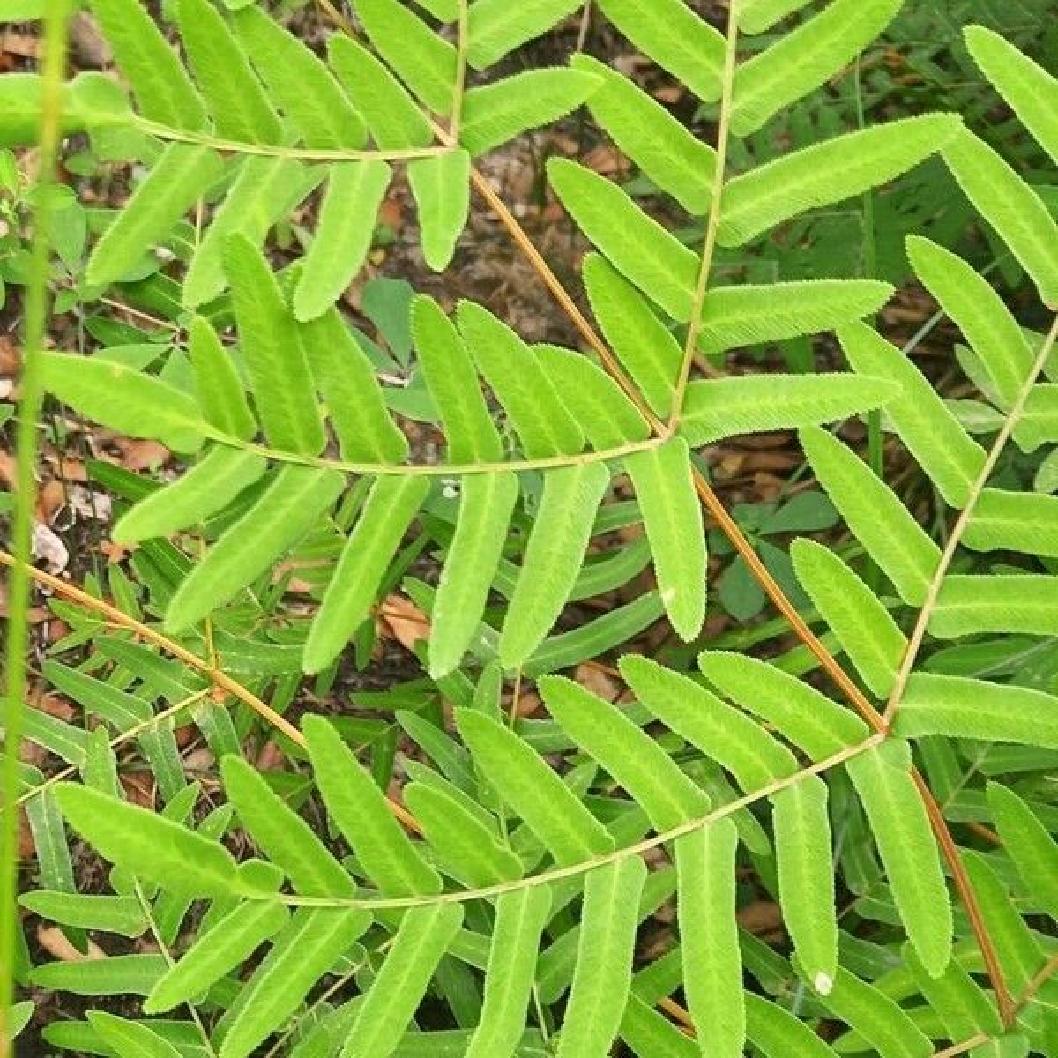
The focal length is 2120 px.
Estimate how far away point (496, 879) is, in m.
0.405
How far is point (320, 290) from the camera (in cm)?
37.1
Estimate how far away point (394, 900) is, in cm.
40.1
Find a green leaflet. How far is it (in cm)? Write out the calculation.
Location: (827, 173)
Edges: (720, 223), (958, 119)
Size in pixels = √((958 - 720)² + (223 - 119)²) = 260 px
Real size ≈ 4.8 cm
Distance = focal length · real size / size in pixels = 2120 · 4.8 / 260 = 39.1 cm
